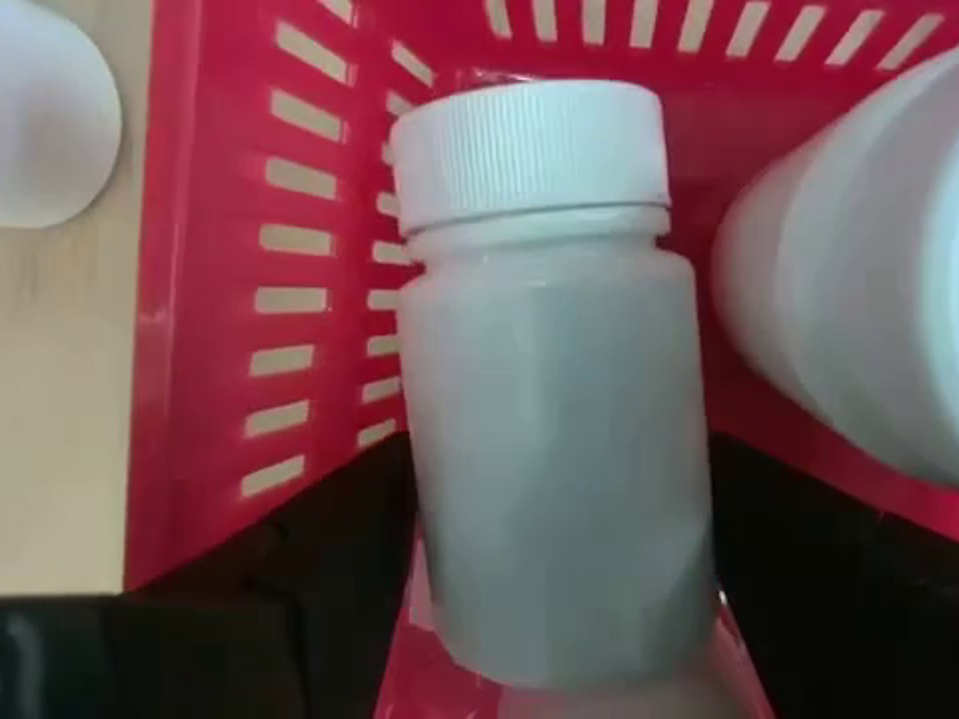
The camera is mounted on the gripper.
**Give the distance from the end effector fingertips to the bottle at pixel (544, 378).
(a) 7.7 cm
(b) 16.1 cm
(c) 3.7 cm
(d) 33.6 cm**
(c) 3.7 cm

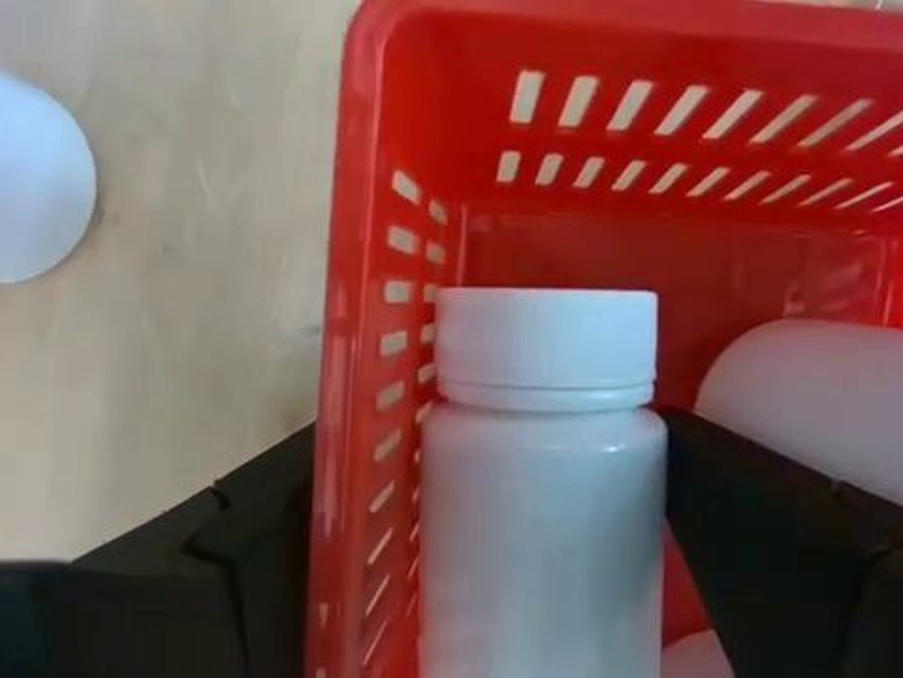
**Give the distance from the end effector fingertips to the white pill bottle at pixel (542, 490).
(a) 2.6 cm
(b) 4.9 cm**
(a) 2.6 cm

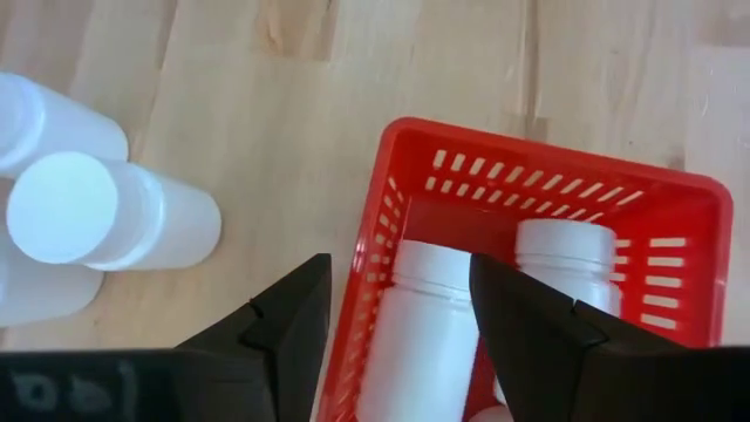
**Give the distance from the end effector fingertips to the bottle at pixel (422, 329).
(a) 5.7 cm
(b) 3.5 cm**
(b) 3.5 cm

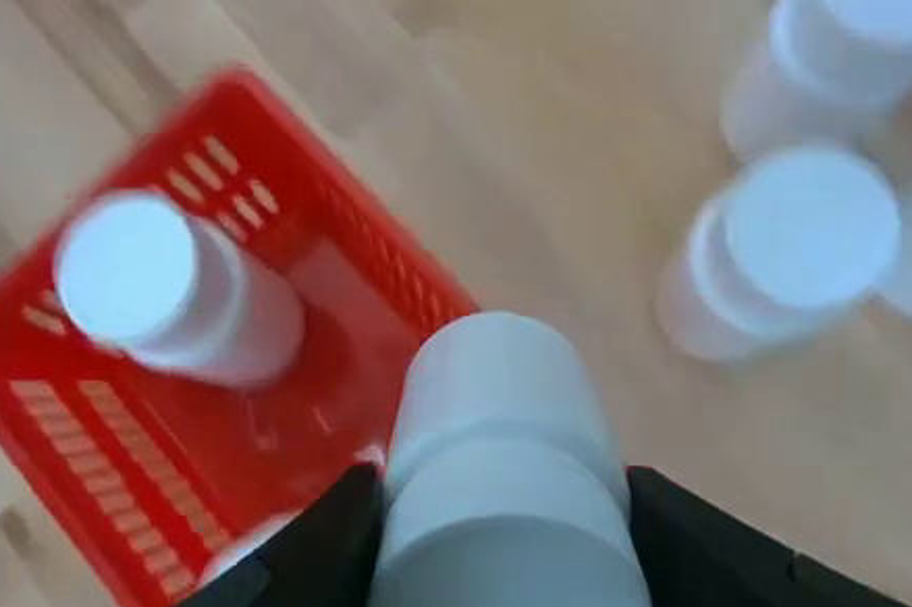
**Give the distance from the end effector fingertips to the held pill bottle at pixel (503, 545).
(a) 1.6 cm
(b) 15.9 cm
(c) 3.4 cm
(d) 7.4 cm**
(c) 3.4 cm

